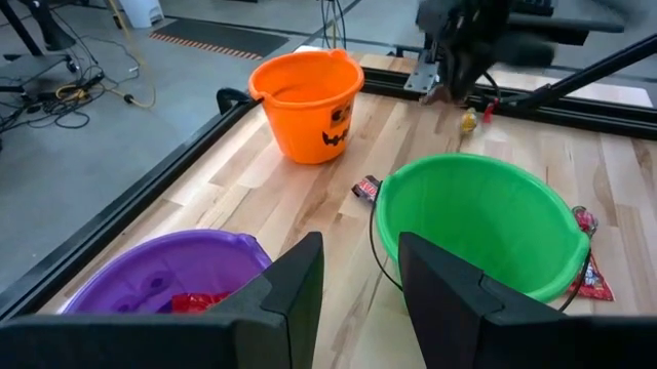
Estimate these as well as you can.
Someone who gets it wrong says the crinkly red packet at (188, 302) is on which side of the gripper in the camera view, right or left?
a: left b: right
b

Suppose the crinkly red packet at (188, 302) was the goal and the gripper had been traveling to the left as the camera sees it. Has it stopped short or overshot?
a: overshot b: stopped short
b

